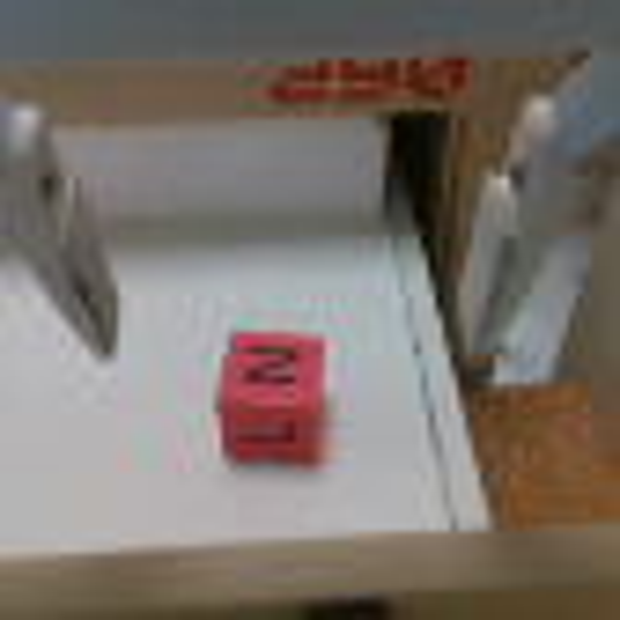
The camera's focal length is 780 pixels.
<question>For point <166, 195> and point <129, 439>, whose distance to the camera is larger?</question>
<answer>point <166, 195></answer>
<question>Guess how far point <247, 335> is from the lens. No need to be exact.</question>
<answer>Maybe 12 inches.</answer>
<question>How far does the camera sit from point <121, 394>? No need to be exact.</question>
<answer>13 inches or so.</answer>
<question>Depth to point <180, 417>, please. No need to be exact.</question>
<answer>Around 12 inches.</answer>
<question>How far is it from point <498, 70> over to point <180, 417>? No need to be exact.</question>
<answer>Roughly 8 inches in a straight line.</answer>
<question>Estimate how far from the lens point <143, 409> is. No need to be exact.</question>
<answer>The depth is 12 inches.</answer>
<question>Tell me how far into the scene point <498, 70> sits, measured from the camera. No need to be exact.</question>
<answer>Close to 13 inches.</answer>
